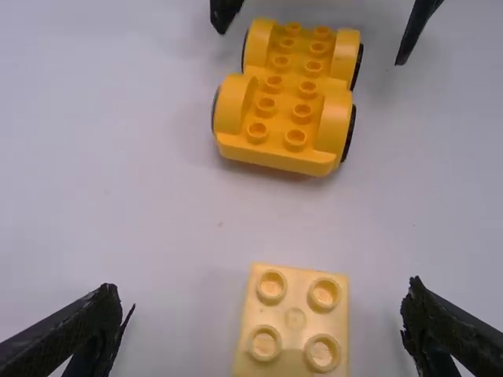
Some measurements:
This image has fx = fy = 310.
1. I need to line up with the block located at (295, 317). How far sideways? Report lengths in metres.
Right: 0.010 metres
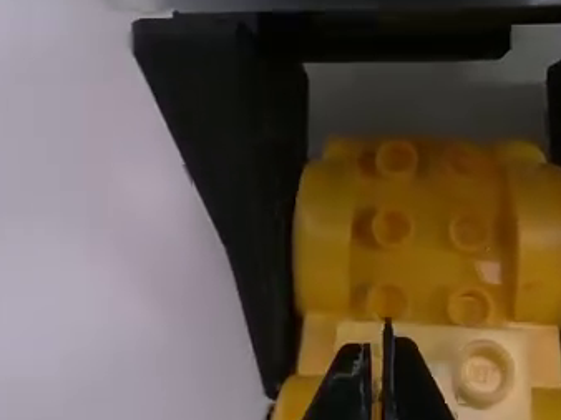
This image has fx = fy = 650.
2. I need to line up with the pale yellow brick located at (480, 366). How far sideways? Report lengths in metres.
Right: 0.020 metres
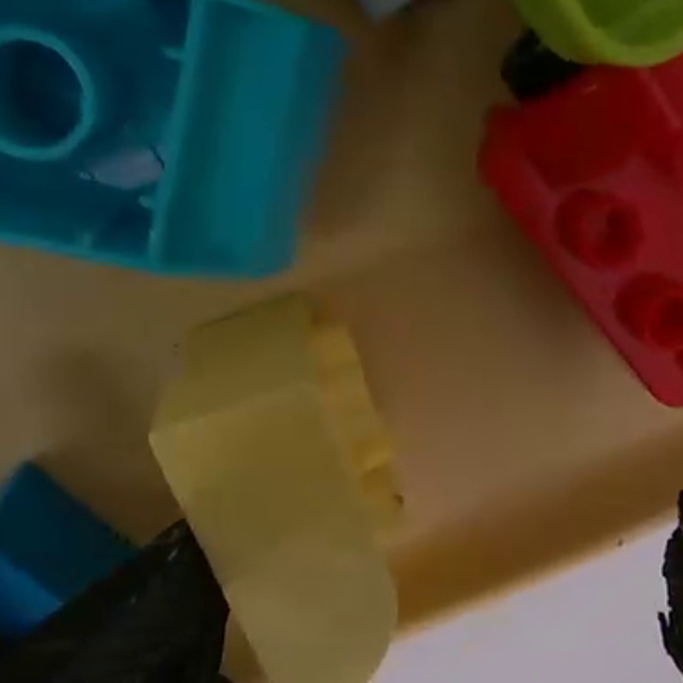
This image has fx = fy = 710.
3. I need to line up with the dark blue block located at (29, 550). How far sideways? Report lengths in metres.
Left: 0.057 metres
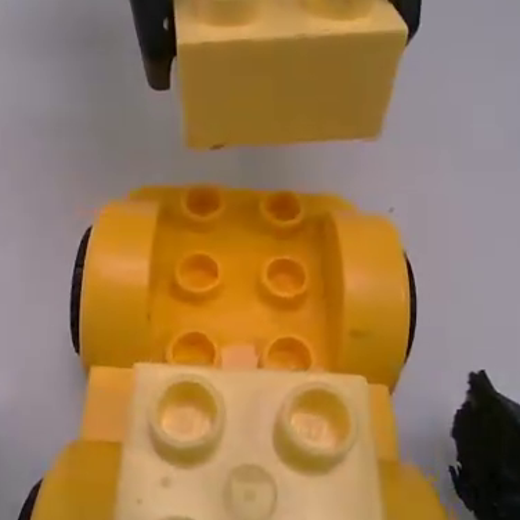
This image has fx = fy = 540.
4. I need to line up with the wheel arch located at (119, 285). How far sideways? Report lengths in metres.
Left: 0.014 metres
